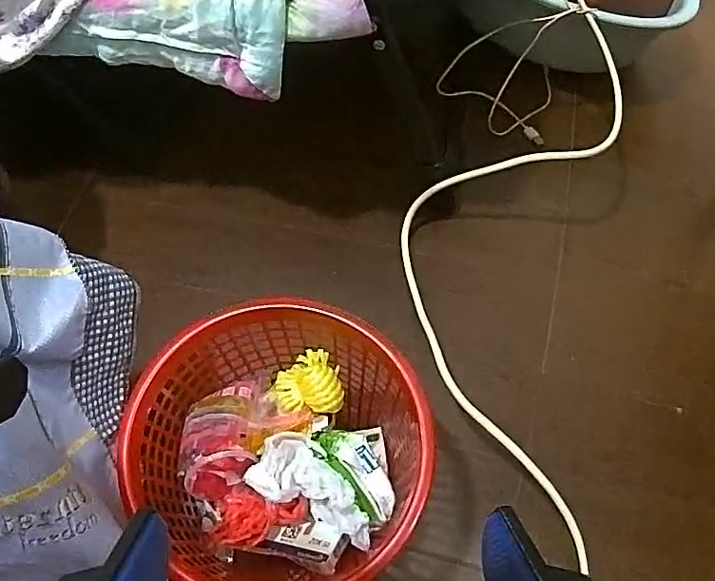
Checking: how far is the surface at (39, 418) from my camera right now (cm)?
32.0 cm
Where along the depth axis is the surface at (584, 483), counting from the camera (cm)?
50.0 cm
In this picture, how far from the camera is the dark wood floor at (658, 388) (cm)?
53.8 cm
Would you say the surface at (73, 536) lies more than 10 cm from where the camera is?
yes
